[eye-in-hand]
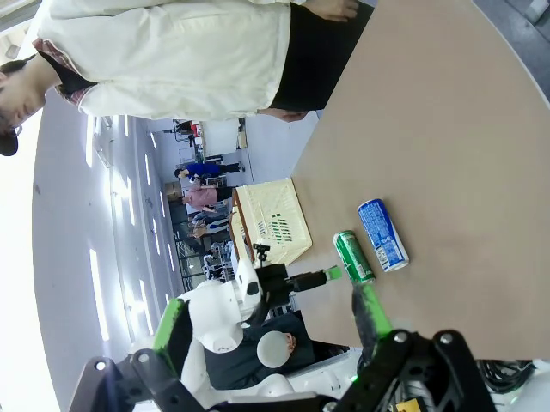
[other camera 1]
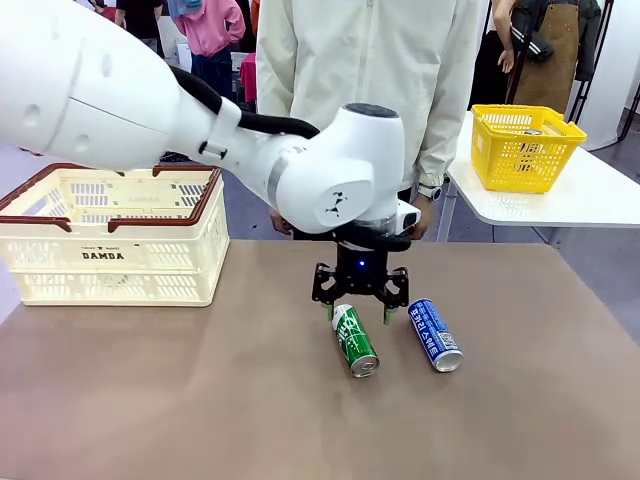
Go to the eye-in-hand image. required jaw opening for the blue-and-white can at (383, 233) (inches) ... 2.0
